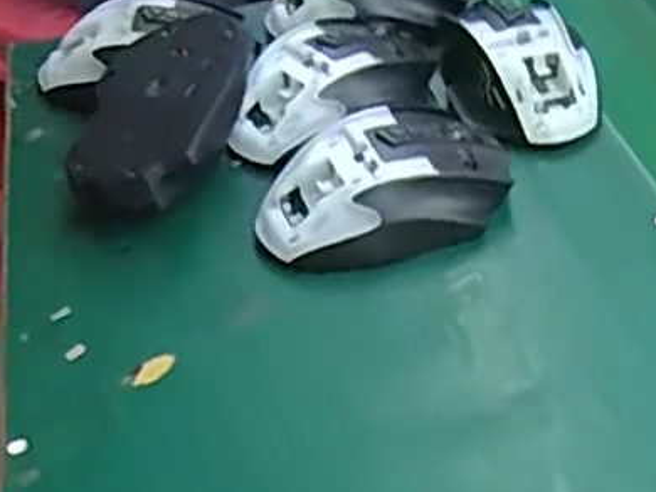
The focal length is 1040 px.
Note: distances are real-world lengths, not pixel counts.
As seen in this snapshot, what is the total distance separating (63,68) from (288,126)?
5.54 inches

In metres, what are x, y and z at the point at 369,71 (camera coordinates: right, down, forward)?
(0.021, -0.089, 0.524)

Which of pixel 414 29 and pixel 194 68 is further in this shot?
pixel 414 29

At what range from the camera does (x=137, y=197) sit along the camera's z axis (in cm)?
47.6

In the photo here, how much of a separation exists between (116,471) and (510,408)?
15.1 cm

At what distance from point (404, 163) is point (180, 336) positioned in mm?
121

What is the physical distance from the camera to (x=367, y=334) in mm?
432

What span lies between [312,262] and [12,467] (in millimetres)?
147

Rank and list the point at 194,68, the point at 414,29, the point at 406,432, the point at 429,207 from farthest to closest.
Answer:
the point at 414,29
the point at 194,68
the point at 429,207
the point at 406,432

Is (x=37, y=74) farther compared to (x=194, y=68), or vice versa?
(x=37, y=74)

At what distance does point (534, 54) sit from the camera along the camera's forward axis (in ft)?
1.700

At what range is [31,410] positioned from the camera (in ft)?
1.376

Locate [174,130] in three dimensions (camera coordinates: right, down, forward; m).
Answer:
(-0.070, -0.053, 0.480)

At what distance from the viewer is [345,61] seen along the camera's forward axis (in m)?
0.520

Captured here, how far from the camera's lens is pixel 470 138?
1.571ft

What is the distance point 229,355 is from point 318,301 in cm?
4.7

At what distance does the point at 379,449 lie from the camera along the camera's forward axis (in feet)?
1.289

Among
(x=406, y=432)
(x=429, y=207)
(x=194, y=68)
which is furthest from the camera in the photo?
(x=194, y=68)

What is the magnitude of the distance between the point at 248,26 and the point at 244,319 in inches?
8.43

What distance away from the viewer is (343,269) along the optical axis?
462 mm

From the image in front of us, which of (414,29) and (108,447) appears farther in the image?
(414,29)

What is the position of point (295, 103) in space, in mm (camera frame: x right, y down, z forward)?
(-16, -71, 516)

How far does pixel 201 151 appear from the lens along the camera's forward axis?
0.474m
